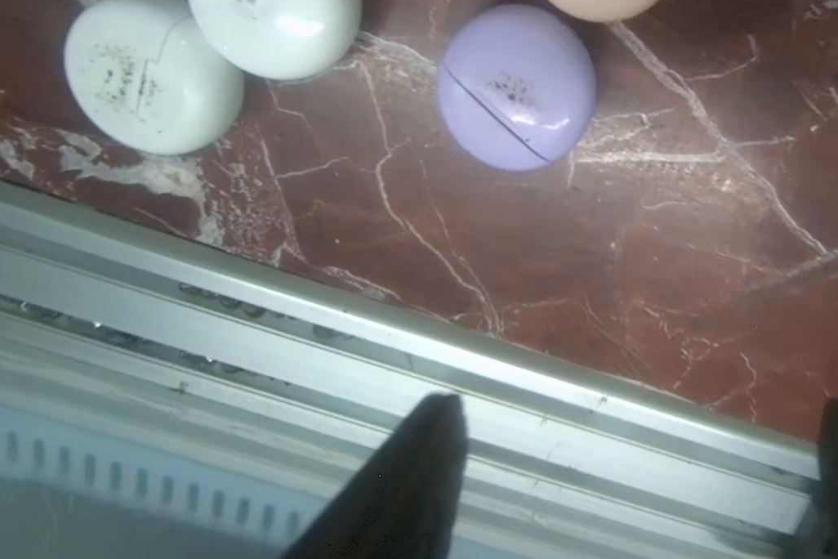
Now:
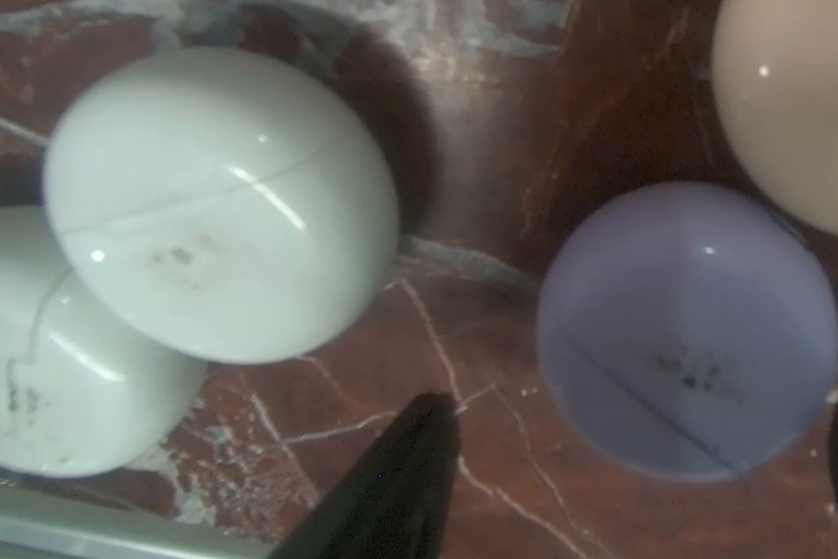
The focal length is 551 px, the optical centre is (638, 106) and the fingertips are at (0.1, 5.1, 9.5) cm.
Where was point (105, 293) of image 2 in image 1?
[205, 22]
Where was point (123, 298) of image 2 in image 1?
[215, 25]
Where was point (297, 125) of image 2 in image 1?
out of view
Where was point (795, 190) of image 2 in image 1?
out of view
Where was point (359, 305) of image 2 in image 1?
[339, 51]
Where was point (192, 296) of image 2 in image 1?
[252, 24]
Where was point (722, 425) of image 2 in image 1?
[529, 125]
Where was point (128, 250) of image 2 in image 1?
out of view
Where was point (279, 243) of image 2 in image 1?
out of view
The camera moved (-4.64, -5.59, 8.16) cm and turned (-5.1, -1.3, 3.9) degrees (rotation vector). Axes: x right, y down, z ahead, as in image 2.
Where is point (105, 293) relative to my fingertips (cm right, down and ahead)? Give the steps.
In image 1: (205, 22)
Lens distortion: small, but non-square pixels can throw off triangulation
Depth by eye ≈ 8.3 cm
Right of the camera ≈ -8.1 cm
Down from the camera ≈ 2.6 cm
Offset = (right, down, depth) - fingertips = (-8.1, 2.6, 8.3) - (0.1, 5.1, 9.5) = (-8.2, -2.5, -1.2) cm
Would the fingertips close on that exact spot? no
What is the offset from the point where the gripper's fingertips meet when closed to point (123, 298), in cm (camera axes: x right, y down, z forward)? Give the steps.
In image 1: (215, 25)
Lens distortion: small, but non-square pixels can throw off triangulation
Depth by eye ≈ 8.3 cm
Right of the camera ≈ -7.8 cm
Down from the camera ≈ 2.7 cm
Offset = (right, down, depth) - fingertips = (-7.8, 2.7, 8.3) - (0.1, 5.1, 9.5) = (-7.9, -2.4, -1.2) cm
Would the fingertips close on that exact spot? no
